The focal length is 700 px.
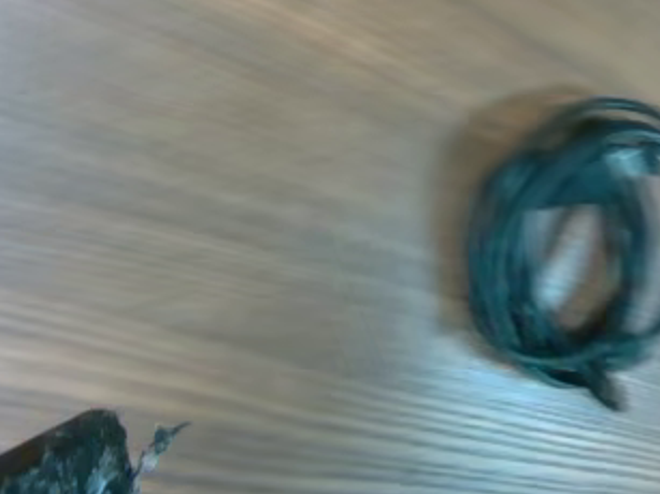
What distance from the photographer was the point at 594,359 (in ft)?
1.084

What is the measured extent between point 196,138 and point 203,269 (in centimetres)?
5.0

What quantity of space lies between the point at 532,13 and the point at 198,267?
0.642 feet

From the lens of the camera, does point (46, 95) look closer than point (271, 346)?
Yes

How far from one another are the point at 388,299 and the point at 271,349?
2.14 inches

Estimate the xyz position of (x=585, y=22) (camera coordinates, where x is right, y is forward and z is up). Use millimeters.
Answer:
(132, 339, 117)

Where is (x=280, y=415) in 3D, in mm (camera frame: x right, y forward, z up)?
(-18, 298, -68)

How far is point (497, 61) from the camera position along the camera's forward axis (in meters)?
0.321

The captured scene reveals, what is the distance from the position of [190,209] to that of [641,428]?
27.9cm

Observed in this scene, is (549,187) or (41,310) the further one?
(549,187)

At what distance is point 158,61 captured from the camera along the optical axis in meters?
0.267

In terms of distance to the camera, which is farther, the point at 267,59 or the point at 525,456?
the point at 525,456

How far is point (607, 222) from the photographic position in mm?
356

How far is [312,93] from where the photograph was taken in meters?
0.289

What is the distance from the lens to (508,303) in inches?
12.26

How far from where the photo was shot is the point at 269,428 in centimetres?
29.7

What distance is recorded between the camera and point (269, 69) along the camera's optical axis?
28.2cm

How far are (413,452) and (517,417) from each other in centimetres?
5.9

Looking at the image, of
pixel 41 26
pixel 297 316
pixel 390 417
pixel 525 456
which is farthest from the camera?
pixel 525 456

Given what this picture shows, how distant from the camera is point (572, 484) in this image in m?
0.364

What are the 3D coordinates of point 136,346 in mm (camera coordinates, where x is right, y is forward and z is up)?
(-68, 274, -36)

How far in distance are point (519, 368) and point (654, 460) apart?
0.407 ft

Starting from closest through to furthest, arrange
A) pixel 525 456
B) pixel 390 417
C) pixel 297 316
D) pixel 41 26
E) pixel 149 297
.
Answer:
pixel 41 26 < pixel 149 297 < pixel 297 316 < pixel 390 417 < pixel 525 456
